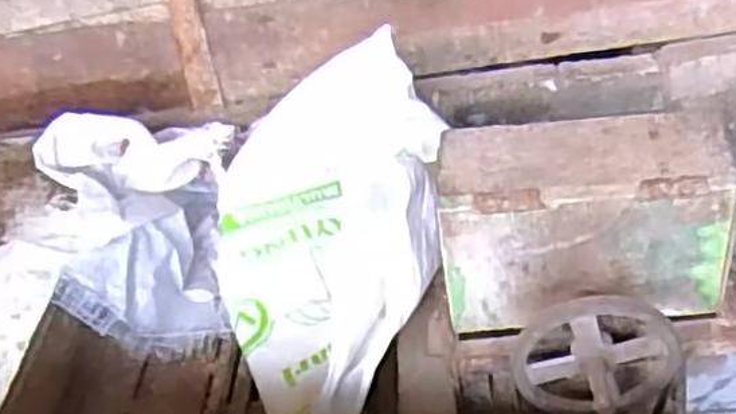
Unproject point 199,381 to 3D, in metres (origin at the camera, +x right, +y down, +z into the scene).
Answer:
(-0.278, 0.289, 1.503)

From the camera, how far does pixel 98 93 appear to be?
6.242 ft

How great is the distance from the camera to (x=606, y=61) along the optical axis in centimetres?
181.1

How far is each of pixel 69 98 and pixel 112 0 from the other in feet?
0.871

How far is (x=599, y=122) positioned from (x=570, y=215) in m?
0.133

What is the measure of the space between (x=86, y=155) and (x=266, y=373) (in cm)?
62.4

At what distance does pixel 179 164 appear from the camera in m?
1.693

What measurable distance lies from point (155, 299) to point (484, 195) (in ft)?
2.543

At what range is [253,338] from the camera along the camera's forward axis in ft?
4.334

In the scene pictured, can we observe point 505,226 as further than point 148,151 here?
No

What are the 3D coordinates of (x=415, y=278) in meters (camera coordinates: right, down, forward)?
(0.065, 0.097, 1.194)

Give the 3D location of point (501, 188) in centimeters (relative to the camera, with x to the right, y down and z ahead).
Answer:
(15.5, -2.1, 102.2)

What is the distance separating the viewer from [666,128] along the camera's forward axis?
105.8cm

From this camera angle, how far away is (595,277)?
110.8cm

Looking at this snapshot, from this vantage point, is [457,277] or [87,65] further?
[87,65]

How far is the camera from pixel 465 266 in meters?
1.093

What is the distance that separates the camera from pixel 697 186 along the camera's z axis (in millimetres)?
996

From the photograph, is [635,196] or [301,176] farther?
[301,176]

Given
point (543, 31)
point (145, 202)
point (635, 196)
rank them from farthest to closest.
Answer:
point (543, 31), point (145, 202), point (635, 196)

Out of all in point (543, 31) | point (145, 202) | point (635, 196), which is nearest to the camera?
point (635, 196)

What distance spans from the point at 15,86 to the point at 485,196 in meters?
1.227

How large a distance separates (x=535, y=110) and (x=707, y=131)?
2.570 feet

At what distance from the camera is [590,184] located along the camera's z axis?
3.299ft
